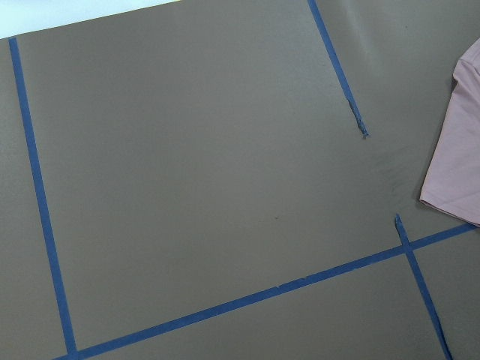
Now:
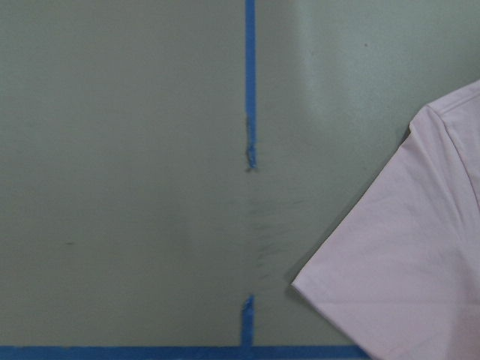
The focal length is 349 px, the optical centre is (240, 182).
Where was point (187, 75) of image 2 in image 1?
[300, 86]
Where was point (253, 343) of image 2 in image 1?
[409, 241]
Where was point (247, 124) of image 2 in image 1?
[352, 107]
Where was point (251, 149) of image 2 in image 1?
[361, 123]
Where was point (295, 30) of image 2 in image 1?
[356, 31]
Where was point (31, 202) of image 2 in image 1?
[242, 199]
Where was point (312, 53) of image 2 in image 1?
[374, 45]
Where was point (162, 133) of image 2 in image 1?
[301, 130]
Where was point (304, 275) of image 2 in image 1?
[425, 192]
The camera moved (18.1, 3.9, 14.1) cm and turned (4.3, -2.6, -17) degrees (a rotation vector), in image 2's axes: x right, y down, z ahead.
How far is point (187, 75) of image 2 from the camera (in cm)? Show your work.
Same point in image 1: (300, 86)
Lens distortion: small
Corrected for the turn = (300, 86) rotated by (-4.3, 2.6, 17) degrees = (337, 136)
Shift in x = 337 − 187 = 150 px
Pixels from centre = 337 − 240 = 97 px
Depth = (focal length × move right − pixels from centre × move ahead) ÷ shift = (349 × 18.1 − 97 × 14.1) ÷ 150 = (6316.9 − 1367.7) ÷ 150 = 4949.2 ÷ 150 = 33.0 cm
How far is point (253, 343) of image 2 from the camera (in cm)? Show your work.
Same point in image 1: (409, 241)
Lens distortion: small
Corrected for the turn = (409, 241) rotated by (-4.3, 2.6, 17) degrees = (403, 321)
Shift in x = 403 − 253 = 150 px
Pixels from centre = 403 − 240 = 163 px
Depth = (focal length × move right − pixels from centre × move ahead) ÷ shift = (349 × 18.1 − 163 × 14.1) ÷ 150 = (6316.9 − 2298.3) ÷ 150 = 4018.6 ÷ 150 = 26.8 cm
